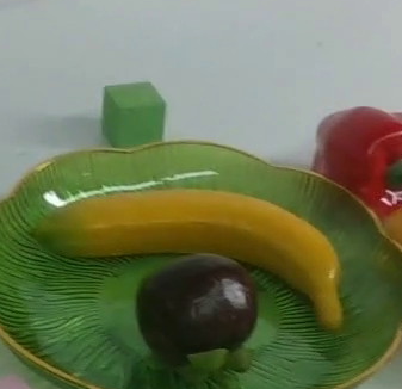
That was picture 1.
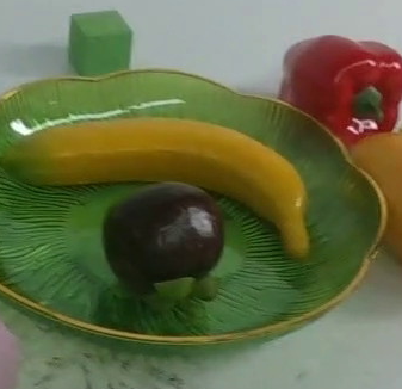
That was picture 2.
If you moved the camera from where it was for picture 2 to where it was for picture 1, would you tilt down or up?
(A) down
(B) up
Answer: B
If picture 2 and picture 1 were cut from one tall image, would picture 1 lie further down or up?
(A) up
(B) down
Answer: A
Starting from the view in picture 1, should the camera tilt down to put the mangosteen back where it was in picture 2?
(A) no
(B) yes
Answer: B
